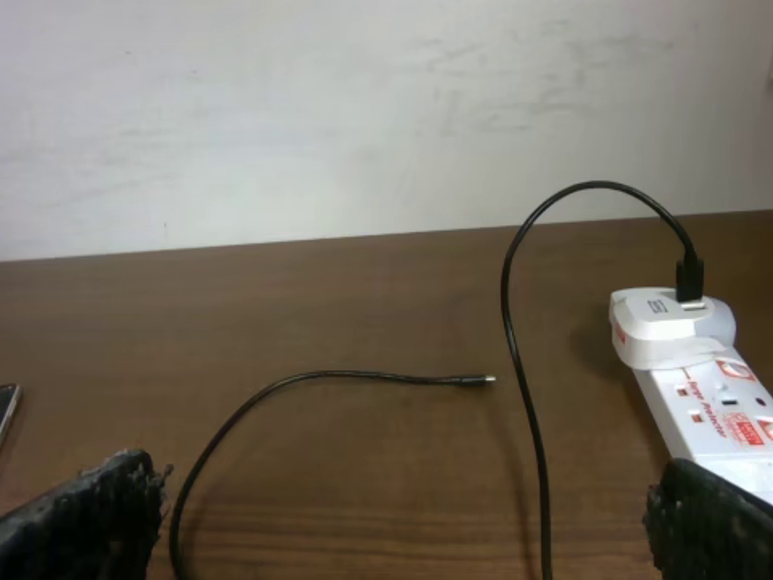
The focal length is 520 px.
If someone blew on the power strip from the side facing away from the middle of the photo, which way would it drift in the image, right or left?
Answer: left
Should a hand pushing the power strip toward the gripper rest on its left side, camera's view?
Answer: no
